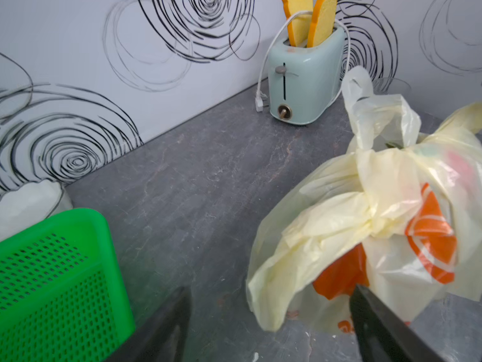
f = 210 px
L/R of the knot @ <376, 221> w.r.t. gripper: right
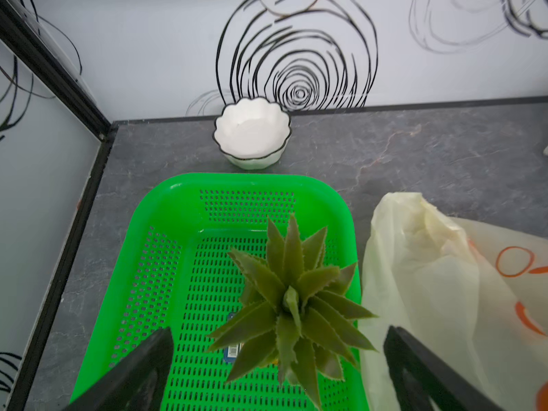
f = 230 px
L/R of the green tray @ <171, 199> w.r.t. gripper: left
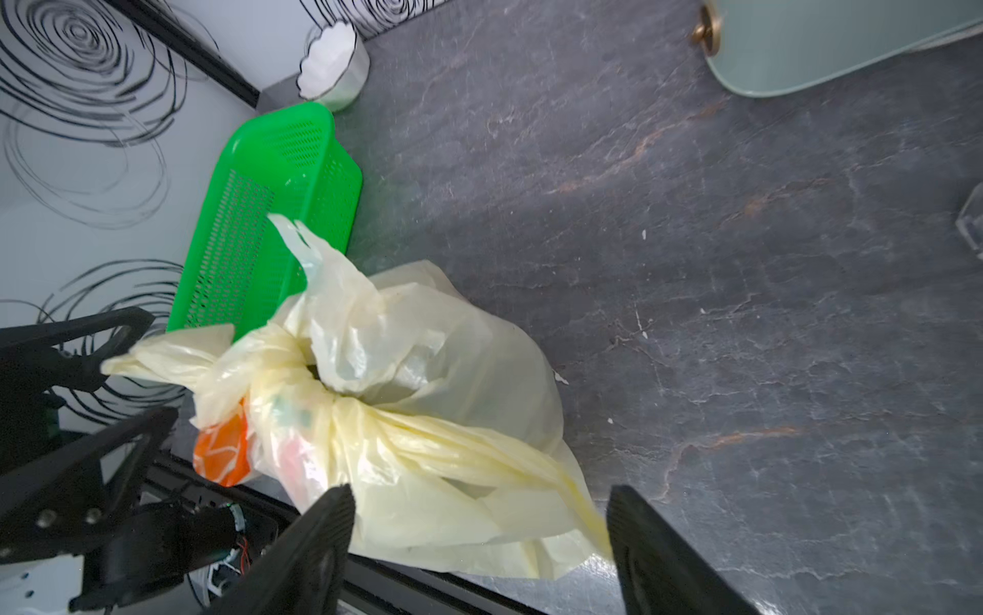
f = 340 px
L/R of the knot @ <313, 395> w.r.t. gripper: left
